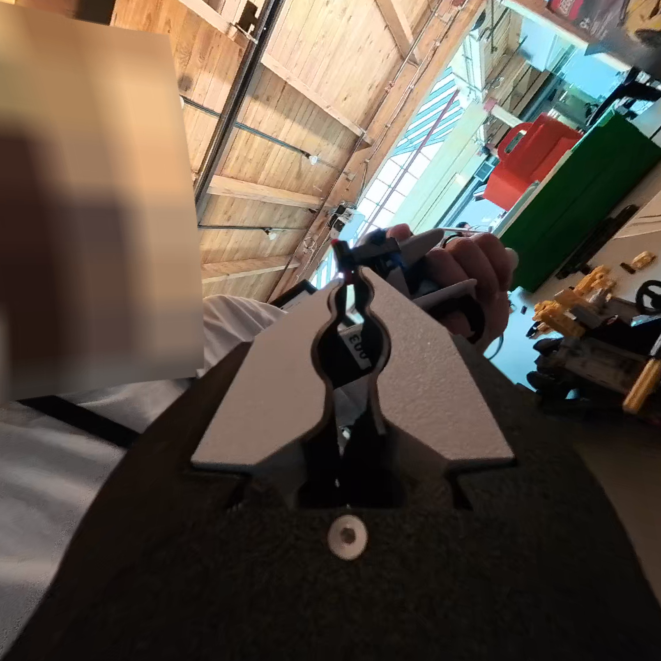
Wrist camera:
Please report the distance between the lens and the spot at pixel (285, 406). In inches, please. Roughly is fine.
3 inches
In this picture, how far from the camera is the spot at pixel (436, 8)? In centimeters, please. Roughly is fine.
387 centimeters
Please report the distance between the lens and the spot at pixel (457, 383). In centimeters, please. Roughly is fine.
8 centimeters
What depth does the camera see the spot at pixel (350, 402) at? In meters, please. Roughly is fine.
0.47 meters
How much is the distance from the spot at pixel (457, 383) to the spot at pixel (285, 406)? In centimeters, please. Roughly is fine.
4 centimeters
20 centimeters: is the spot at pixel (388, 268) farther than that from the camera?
no
